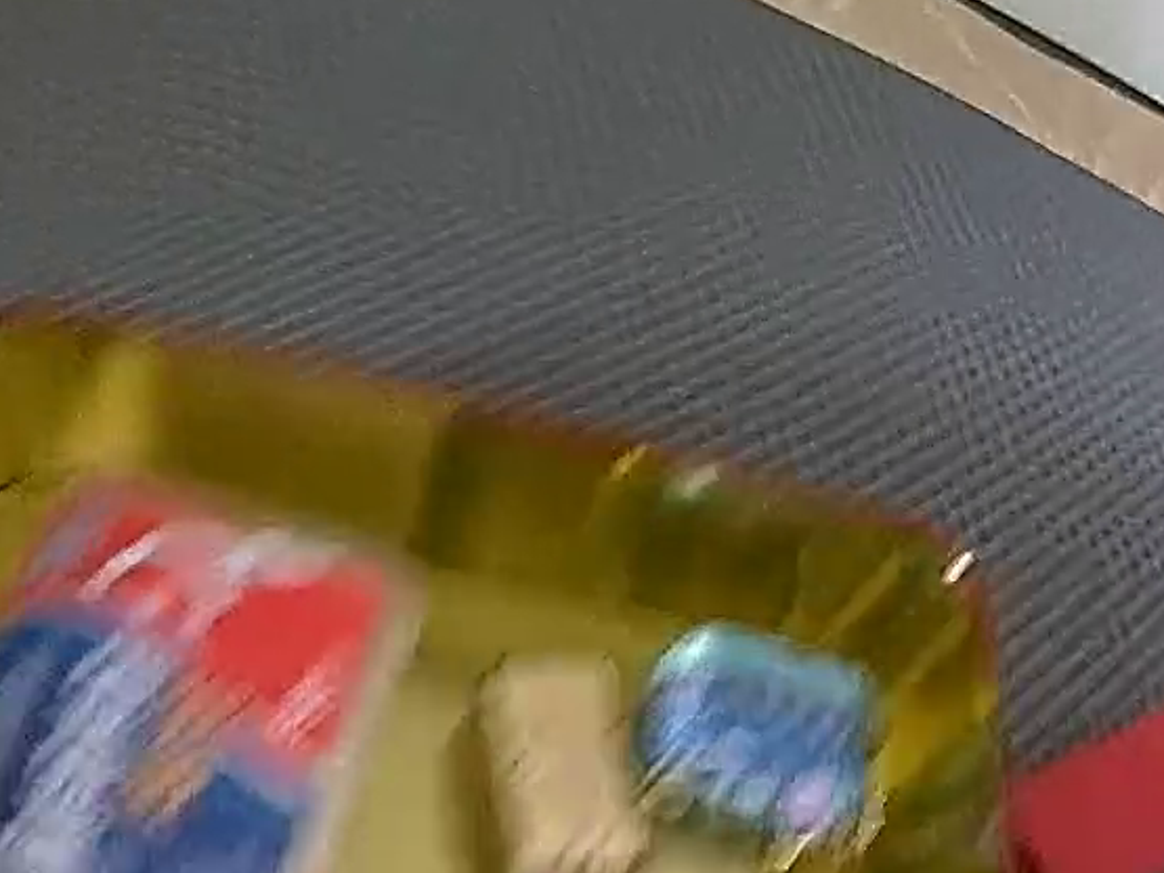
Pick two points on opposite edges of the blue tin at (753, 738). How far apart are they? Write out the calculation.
True size ≈ 4.0 cm
Opposite edges: (640, 701), (871, 778)
Apparent size = √((871 − 640)² + (778 − 701)²) = 243 px
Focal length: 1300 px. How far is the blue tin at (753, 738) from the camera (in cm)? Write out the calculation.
Distance from the camera = focal length × true size / apparent size = 1300 × 4.0 / 243 = 21.4 cm
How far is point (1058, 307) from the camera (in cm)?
33.0
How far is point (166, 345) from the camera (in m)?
0.18
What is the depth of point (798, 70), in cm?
35.5
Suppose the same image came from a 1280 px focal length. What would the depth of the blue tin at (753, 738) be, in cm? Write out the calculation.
Distance from the camera = focal length × true size / apparent size = 1280 × 4.0 / 243 = 21.1 cm
